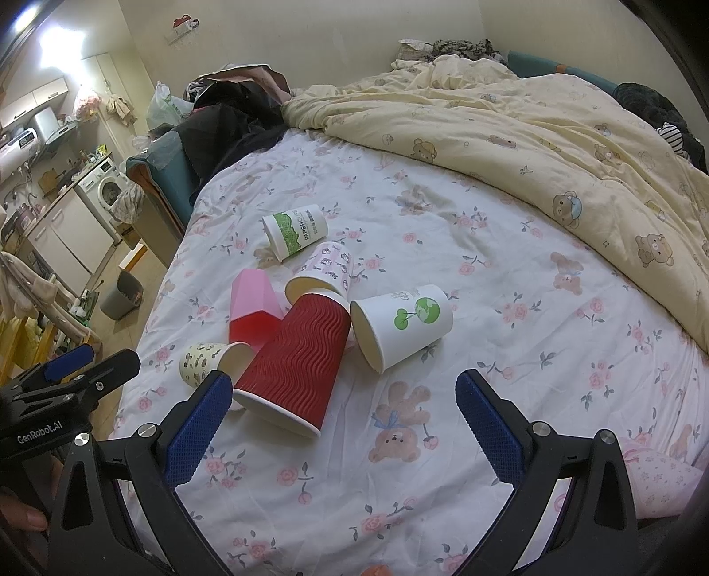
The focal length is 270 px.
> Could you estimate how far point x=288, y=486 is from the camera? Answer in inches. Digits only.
7.8
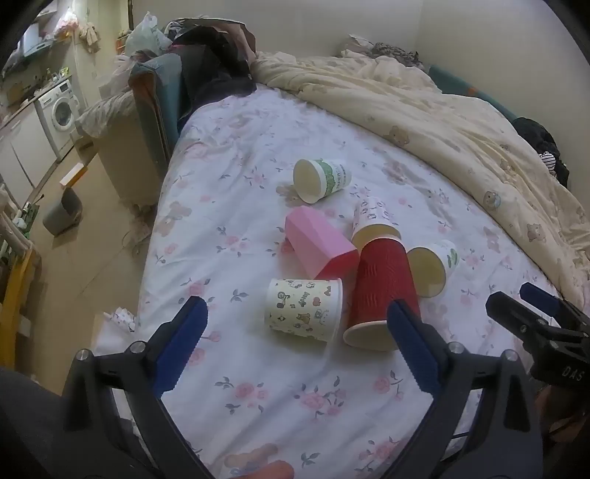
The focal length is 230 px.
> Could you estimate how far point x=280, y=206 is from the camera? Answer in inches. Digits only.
14.1
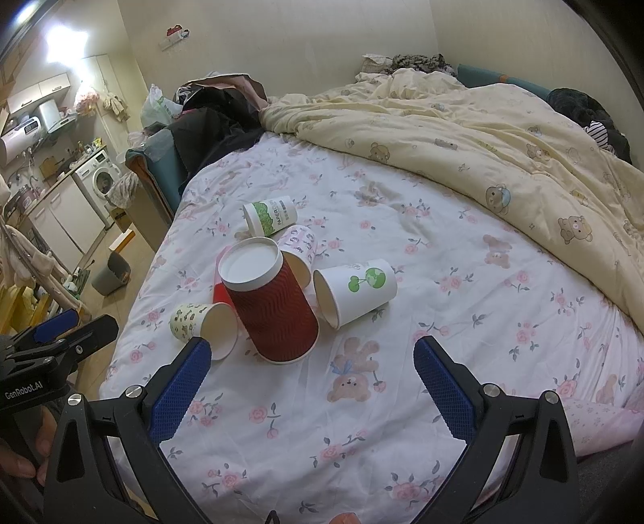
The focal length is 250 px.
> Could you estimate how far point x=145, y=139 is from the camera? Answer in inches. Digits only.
29.7
